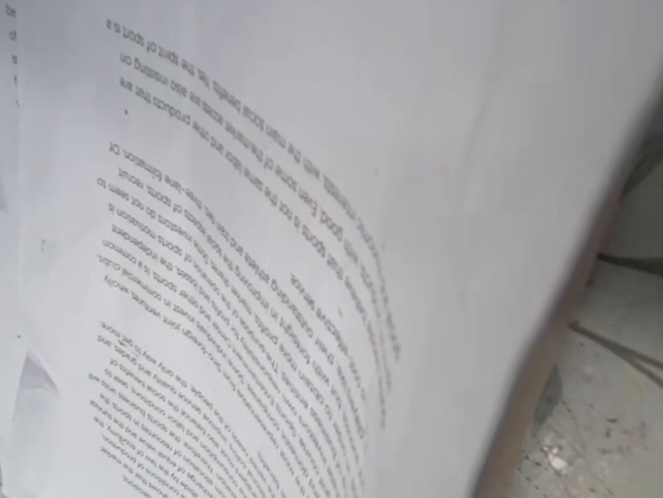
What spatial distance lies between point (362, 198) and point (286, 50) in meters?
0.035

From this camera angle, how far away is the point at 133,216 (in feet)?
0.584

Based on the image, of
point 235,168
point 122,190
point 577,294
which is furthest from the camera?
point 122,190

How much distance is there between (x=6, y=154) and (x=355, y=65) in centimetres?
13.9

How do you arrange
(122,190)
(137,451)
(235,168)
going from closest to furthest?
(235,168) → (122,190) → (137,451)

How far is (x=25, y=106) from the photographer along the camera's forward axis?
0.191 m

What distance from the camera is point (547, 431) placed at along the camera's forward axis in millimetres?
127

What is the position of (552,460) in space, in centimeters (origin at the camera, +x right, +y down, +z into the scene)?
(5.5, 5.0, 12.8)

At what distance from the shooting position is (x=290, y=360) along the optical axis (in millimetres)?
155

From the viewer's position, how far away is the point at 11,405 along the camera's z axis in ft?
0.832

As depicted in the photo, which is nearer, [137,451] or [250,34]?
[250,34]

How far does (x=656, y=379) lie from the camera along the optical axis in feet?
0.364

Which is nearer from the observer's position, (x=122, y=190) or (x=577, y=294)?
(x=577, y=294)

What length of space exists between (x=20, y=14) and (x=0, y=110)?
32mm

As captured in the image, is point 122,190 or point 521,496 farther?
point 122,190

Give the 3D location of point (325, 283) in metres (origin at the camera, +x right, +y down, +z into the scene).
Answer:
(-0.001, 0.009, 0.142)

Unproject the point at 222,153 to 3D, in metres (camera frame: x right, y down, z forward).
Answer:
(-0.028, -0.022, 0.151)

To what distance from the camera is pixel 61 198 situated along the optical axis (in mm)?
194

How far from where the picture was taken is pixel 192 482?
19.9 centimetres

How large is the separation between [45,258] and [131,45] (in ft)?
0.284

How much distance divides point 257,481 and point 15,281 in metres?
0.121

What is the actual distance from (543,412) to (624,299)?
33 millimetres

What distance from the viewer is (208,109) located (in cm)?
15.0
